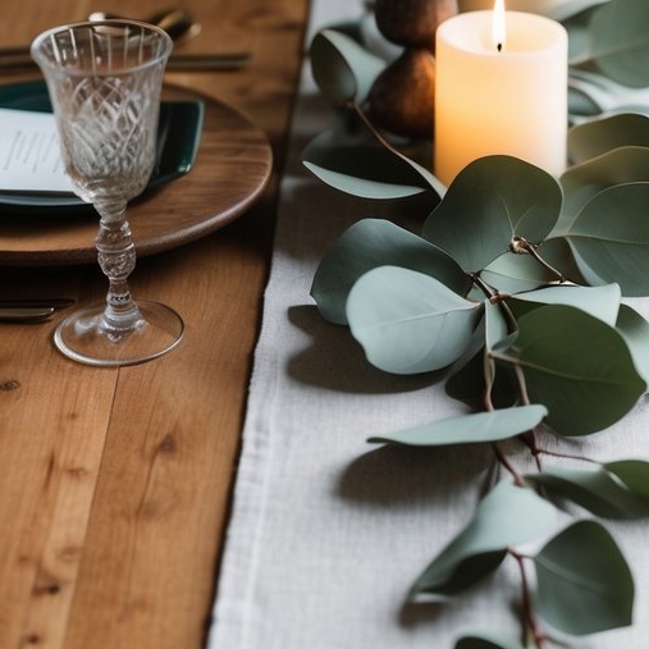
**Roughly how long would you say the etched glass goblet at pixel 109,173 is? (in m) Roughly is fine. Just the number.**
0.2

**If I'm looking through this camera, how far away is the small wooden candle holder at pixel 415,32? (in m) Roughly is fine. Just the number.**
1.6

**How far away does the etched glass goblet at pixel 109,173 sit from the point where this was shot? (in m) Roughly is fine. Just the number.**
1.5

